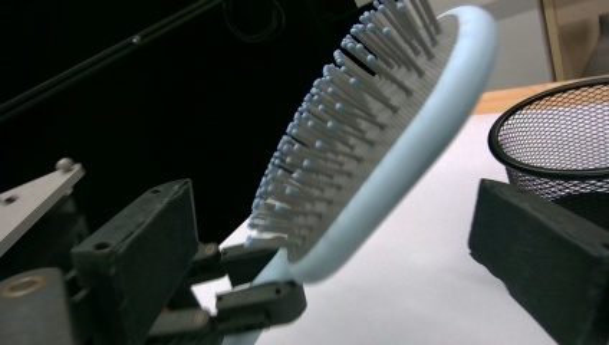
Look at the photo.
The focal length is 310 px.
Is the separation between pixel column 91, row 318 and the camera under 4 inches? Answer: Yes.
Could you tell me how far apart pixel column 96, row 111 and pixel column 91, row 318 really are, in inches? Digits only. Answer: 46.4
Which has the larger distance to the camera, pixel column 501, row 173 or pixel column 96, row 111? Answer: pixel column 96, row 111
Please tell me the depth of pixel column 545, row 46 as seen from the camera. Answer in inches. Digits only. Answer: 45.4
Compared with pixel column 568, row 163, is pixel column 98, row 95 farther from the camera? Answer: Yes.
